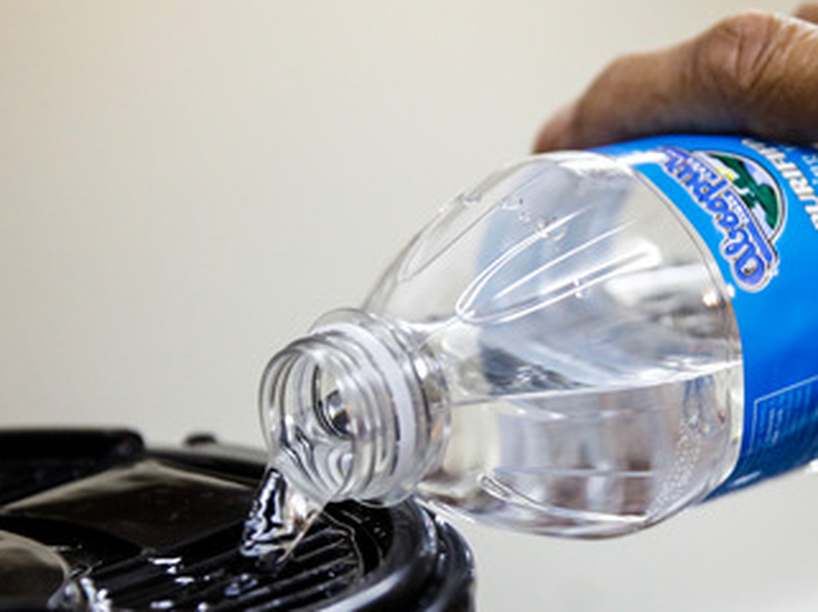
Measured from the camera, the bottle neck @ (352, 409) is 15.7 in away.
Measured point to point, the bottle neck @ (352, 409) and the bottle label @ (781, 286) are 3.0 in apart.
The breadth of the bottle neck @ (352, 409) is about 1.2 in.
